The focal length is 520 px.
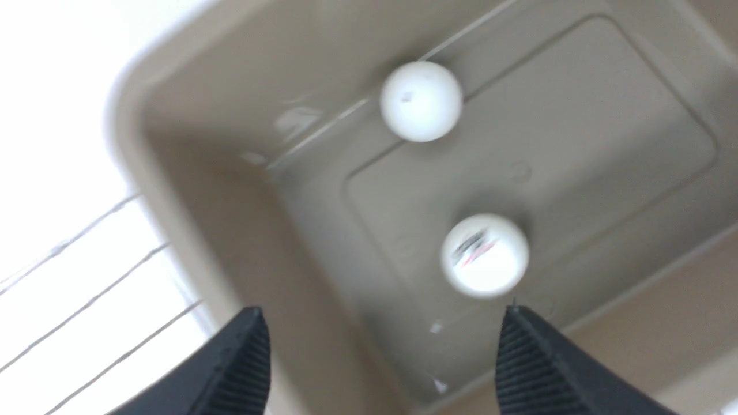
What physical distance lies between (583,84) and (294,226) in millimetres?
164

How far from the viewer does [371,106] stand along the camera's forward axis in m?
0.278

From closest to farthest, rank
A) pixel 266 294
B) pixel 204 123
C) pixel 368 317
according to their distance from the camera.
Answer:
pixel 266 294, pixel 204 123, pixel 368 317

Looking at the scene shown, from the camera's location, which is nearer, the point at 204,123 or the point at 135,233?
the point at 204,123

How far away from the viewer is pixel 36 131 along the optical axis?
30.9cm

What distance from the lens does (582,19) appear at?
0.871 ft

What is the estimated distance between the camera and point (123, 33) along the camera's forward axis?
311 millimetres

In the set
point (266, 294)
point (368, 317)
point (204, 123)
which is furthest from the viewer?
point (368, 317)

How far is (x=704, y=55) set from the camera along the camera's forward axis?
0.254 m

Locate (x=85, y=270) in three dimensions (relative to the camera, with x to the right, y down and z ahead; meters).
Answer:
(-0.161, 0.031, 0.295)

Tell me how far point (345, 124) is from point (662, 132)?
158 millimetres

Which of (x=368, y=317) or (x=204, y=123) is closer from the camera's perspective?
(x=204, y=123)

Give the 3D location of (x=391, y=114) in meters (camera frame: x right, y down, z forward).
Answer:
(0.010, -0.048, 0.251)

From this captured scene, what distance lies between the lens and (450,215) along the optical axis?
0.868 feet

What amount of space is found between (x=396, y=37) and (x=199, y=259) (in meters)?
0.150

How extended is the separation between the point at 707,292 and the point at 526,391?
0.159m

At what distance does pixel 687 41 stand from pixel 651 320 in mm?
140

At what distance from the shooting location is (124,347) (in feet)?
0.933

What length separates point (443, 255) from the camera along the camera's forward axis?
256 mm

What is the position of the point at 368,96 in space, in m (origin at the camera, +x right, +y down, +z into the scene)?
(-0.002, -0.063, 0.279)

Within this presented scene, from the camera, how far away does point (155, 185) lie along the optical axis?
7.63 inches

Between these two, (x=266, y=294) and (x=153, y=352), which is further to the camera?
(x=153, y=352)

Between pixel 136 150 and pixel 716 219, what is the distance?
0.838 feet
